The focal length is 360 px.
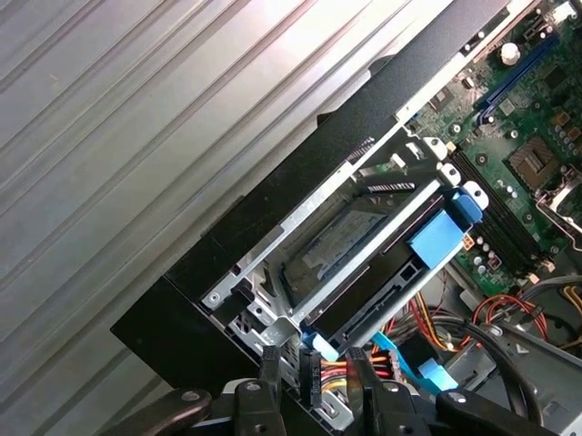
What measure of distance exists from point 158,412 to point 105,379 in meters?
0.29

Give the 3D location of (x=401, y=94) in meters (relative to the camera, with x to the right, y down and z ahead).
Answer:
(0.050, -0.059, 0.164)

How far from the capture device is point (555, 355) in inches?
10.64

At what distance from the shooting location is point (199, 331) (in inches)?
6.39

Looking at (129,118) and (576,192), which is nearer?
(129,118)

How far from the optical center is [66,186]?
1.043 ft

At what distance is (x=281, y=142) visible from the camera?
1.102 ft

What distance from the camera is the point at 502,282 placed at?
346 mm

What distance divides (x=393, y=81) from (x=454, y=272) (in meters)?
0.25

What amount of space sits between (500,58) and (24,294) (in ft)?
1.59

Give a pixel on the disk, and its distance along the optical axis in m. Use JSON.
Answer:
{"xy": [341, 243], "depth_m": 0.254}

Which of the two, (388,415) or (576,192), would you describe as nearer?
(388,415)

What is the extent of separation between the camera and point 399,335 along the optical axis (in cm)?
28.9

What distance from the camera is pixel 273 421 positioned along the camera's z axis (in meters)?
0.09

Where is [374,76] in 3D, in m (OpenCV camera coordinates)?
(0.038, -0.067, 0.163)

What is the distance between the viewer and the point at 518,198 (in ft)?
1.12

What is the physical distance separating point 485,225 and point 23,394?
454 mm

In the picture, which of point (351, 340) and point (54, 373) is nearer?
point (351, 340)
